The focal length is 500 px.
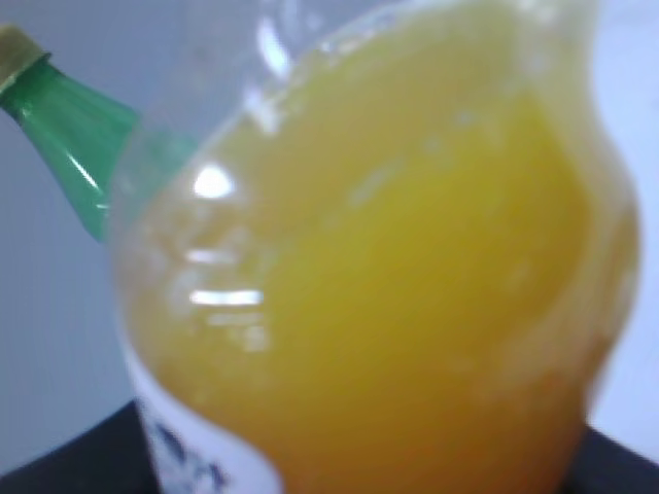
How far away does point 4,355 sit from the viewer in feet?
1.05

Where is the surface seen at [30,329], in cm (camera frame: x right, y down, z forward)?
(-19.6, 6.3, 33.1)

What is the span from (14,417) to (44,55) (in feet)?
0.79

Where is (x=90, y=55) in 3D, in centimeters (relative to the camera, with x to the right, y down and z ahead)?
(-15.6, -11.4, 32.8)

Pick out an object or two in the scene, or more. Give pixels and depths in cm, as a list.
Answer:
- green bottle [62, 135]: 20.0 cm

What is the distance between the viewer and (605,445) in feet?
0.24

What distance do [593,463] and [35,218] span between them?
0.36 meters

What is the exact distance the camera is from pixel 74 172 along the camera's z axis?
0.677ft

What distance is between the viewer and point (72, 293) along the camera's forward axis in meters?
0.35

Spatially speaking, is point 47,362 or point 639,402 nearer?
point 639,402

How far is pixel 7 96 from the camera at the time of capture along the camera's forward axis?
19.2cm

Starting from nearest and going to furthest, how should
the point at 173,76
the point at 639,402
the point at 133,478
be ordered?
the point at 133,478, the point at 639,402, the point at 173,76

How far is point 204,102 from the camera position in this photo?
1.096ft

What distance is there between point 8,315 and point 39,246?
0.155 feet

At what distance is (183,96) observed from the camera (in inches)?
12.90

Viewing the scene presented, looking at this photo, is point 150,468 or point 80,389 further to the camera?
point 80,389

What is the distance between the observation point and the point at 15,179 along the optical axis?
0.33 m
